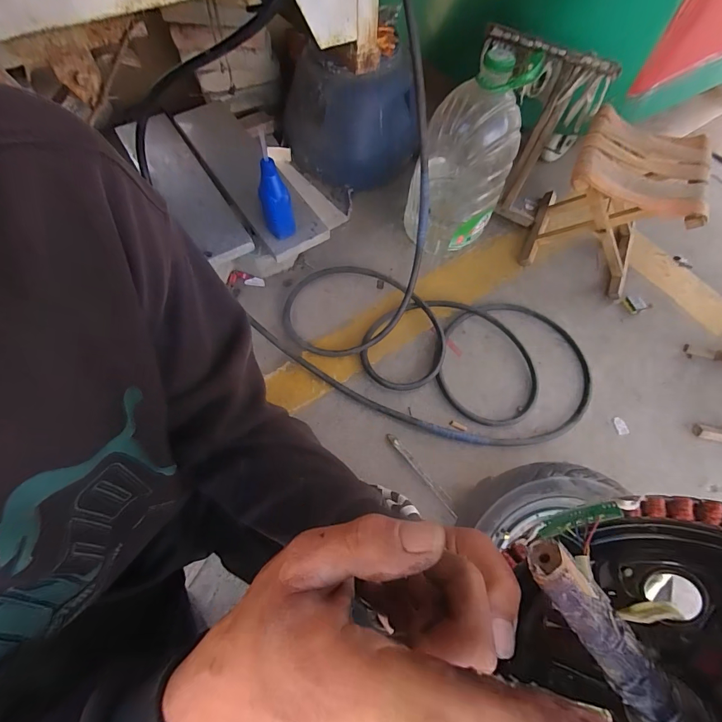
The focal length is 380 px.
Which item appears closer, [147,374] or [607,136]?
[147,374]

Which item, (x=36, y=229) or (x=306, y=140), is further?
(x=306, y=140)

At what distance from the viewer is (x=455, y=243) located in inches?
38.77

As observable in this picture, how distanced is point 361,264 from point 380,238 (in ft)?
0.345

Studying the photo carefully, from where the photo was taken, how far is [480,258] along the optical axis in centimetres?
105.0

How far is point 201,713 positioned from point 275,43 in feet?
4.702

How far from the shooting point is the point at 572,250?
1062mm

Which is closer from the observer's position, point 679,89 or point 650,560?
point 650,560

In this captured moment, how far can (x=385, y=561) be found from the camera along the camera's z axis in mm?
147

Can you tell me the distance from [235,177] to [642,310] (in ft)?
4.154

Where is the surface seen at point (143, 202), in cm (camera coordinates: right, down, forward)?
(-12.7, -9.3, 22.2)

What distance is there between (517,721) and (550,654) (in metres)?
0.123

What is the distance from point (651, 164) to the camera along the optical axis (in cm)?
88.9

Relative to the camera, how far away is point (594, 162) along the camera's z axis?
2.697 feet

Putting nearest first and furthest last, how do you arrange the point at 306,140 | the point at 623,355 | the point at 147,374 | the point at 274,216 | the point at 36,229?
the point at 36,229 → the point at 147,374 → the point at 274,216 → the point at 623,355 → the point at 306,140

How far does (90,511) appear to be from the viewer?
306 millimetres

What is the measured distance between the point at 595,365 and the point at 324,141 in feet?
2.991

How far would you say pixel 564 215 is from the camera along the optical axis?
42.73 inches

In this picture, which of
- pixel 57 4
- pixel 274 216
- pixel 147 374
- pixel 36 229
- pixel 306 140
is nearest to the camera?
pixel 36 229

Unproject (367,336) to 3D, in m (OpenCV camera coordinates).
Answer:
(0.015, -0.059, 0.895)

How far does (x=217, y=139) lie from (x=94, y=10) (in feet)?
2.695

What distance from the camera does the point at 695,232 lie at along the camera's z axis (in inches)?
43.99

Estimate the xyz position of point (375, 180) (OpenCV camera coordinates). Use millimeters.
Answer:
(44, -541, 1134)
